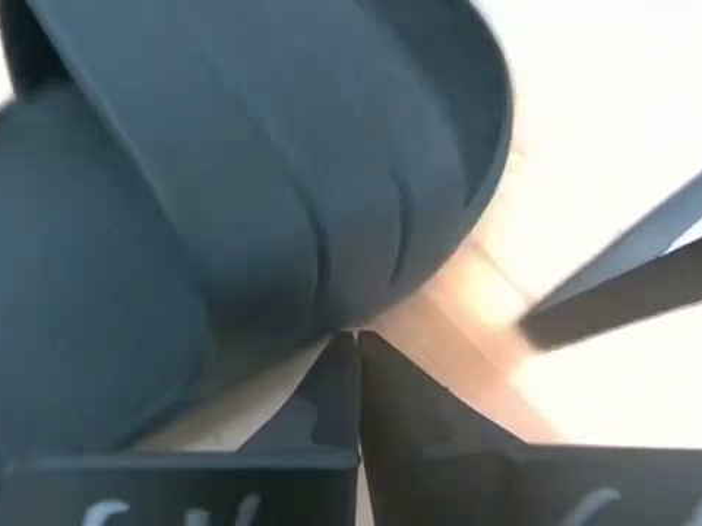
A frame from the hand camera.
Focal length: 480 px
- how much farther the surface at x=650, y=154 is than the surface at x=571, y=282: 29 mm
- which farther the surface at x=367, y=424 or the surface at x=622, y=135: The surface at x=622, y=135
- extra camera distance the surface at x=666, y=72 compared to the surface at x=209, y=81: 100 mm
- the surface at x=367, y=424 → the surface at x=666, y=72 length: 190 mm
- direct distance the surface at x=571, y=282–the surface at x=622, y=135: 67 mm
